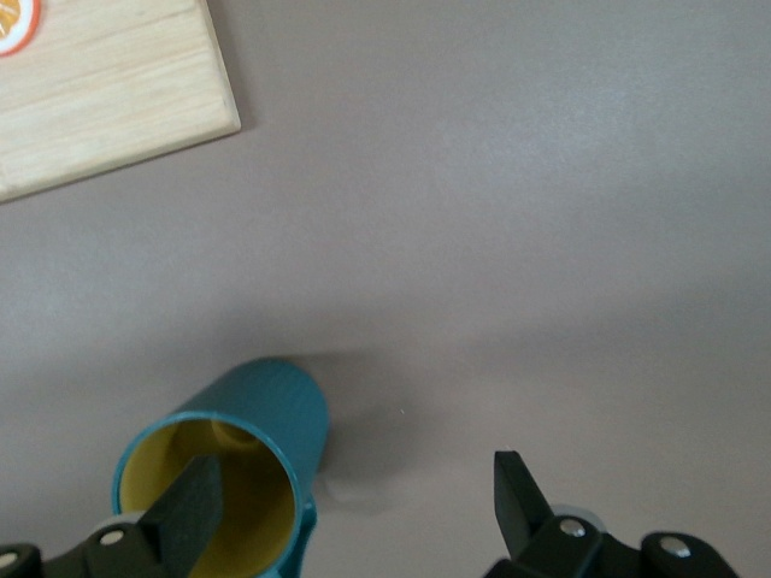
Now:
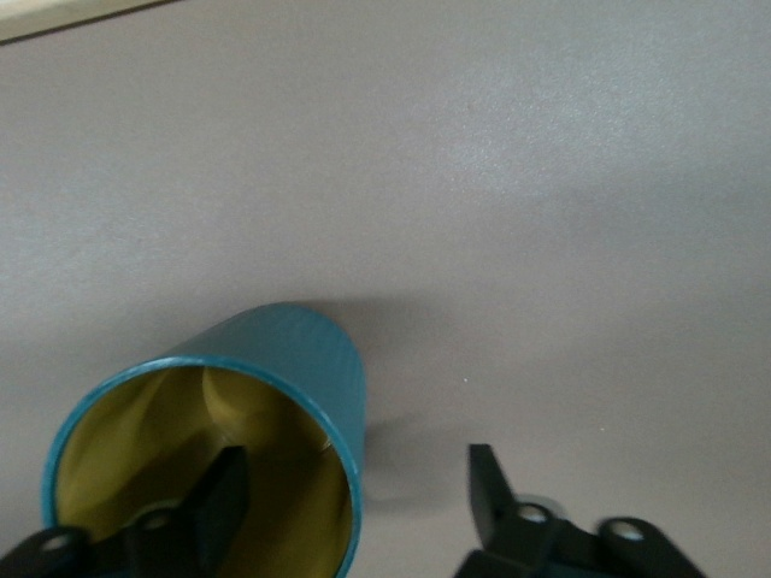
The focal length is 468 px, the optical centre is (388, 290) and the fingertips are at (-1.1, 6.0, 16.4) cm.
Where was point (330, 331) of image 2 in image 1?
[298, 380]
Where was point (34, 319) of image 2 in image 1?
[83, 357]
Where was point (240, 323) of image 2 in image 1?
[231, 380]
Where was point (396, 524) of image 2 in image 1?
[352, 520]
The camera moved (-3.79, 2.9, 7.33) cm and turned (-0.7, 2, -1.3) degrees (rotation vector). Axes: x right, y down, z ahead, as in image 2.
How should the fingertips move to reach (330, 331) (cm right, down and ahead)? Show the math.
Same point in image 1: (298, 380)
Lens distortion: small
With the camera's turn undone = (298, 380) rotated by (0.7, -2, 1.3) degrees = (279, 372)
Disparity in x = 279 - 330 = -51 px
Pixels from centre = 279 - 388 = -109 px
Depth = (focal length * move right - pixels from centre * move ahead) / disparity = (468 * (-3.79) - (-109) * 7.33) / (-51) = (-1773.72 - (-798.97)) / (-51) = -974.75 / (-51) = 19.1 cm
Right of the camera = (x - centre x) * depth / focal length = (330 - 388) * 19.1 / 468 = -2.4 cm
Down from the camera = (y - centre y) * depth / focal length = (331 - 290) * 19.1 / 468 = 1.7 cm
From the fingertips = (right, down, depth) - fingertips = (-2.4, 1.7, 19.1) - (-1.1, 6.0, 16.4) = (-1.3, -4.3, 2.7) cm
Between the fingers? no
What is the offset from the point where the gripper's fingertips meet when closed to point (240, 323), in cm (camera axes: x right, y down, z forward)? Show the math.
Same point in image 1: (231, 380)
Lens distortion: small
With the camera's turn undone = (231, 380) rotated by (0.7, -2, 1.3) degrees = (211, 371)
Disparity in y = 371 - 323 = 48 px
Pixels from centre = 371 - 290 = 81 px
Depth = (focal length * move down - pixels from centre * move ahead) / disparity = (468 * 2.9 - 81 * 7.33) / 48 = (1357.2 - 593.73) / 48 = 763.47 / 48 = 15.9 cm
Right of the camera = (x - centre x) * depth / focal length = (240 - 388) * 15.9 / 468 = -5.0 cm
Down from the camera = (y - centre y) * depth / focal length = (323 - 290) * 15.9 / 468 = 1.1 cm
From the fingertips = (right, down, depth) - fingertips = (-5.0, 1.1, 15.9) - (-1.1, 6.0, 16.4) = (-3.9, -4.9, -0.5) cm
Between the fingers? no
